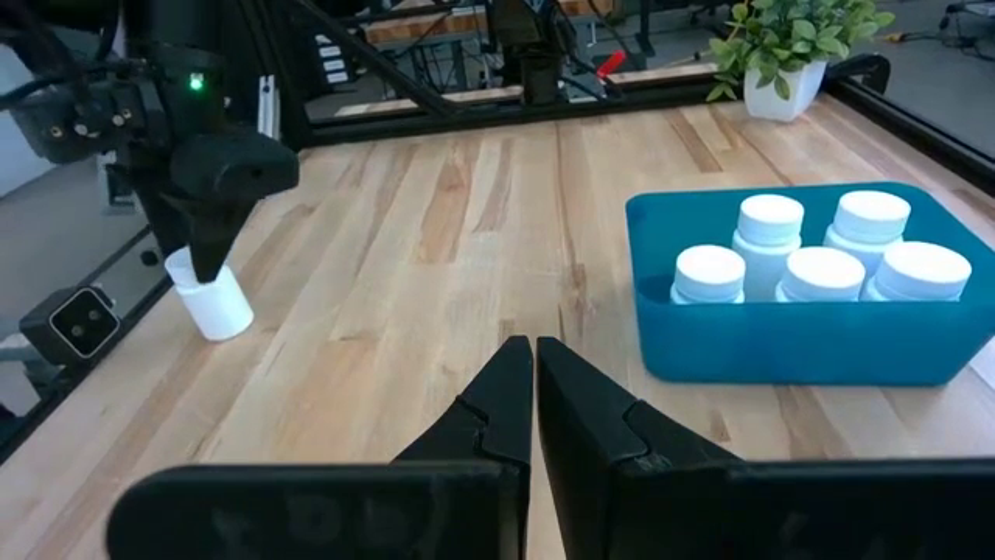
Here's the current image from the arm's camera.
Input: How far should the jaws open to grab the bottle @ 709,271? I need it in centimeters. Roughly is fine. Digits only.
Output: 4
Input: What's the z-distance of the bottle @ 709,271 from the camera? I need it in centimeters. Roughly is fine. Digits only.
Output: 28
